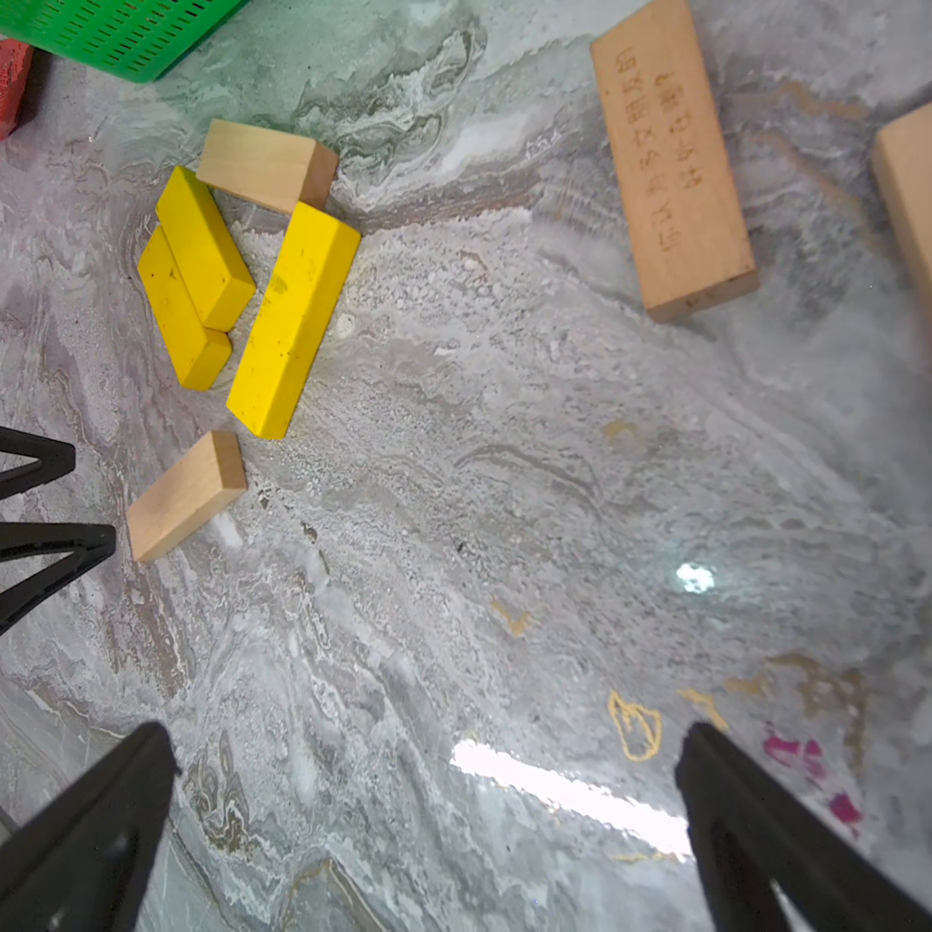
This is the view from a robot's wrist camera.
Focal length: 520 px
jaws-to-wood block at (690, 241) translation	Right by 0.064 m / up by 0.075 m / forward by 0.071 m.
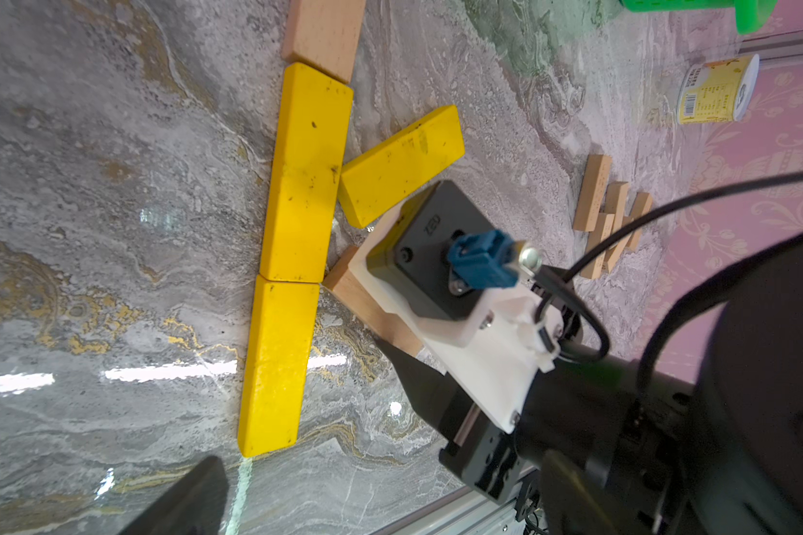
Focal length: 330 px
jaws-to-wooden block at (324, 22) translation	Left by 0.025 m / up by 0.119 m / forward by 0.110 m.
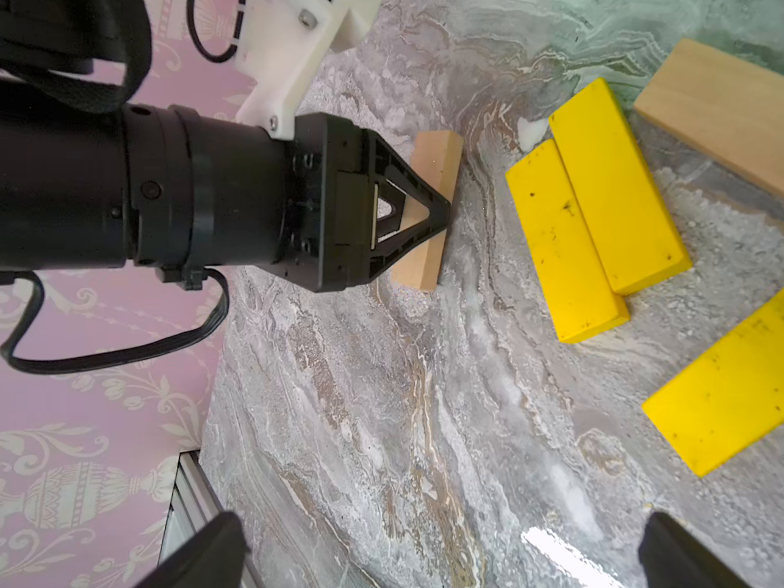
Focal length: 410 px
jaws-to-slanted yellow block at (634, 232) translation	Right by 0.081 m / up by 0.036 m / forward by 0.105 m.
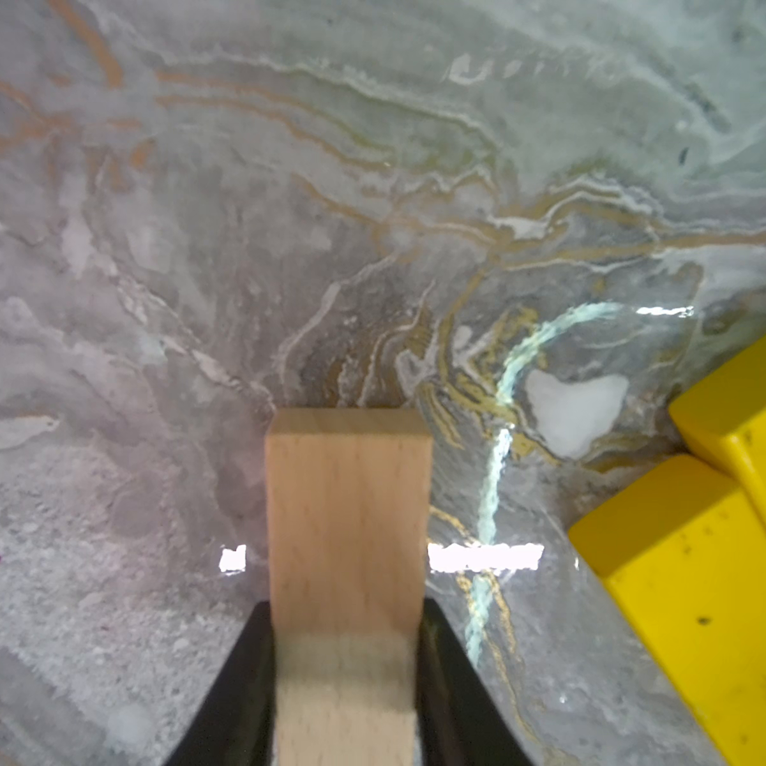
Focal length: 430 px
jaws-to-yellow building block at (677, 546) translation	Right by 0.062 m / up by 0.024 m / back by 0.004 m.
